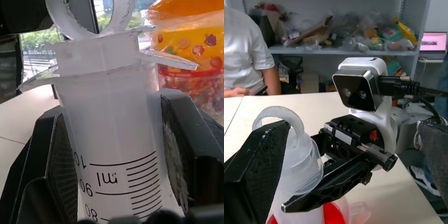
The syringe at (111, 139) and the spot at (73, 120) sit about 1.4 centimetres from each other.
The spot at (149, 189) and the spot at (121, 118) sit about 2.8 centimetres from each other.
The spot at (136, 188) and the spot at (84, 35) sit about 5.4 centimetres from each other.
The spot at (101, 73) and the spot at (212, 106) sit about 39.3 centimetres from each other.
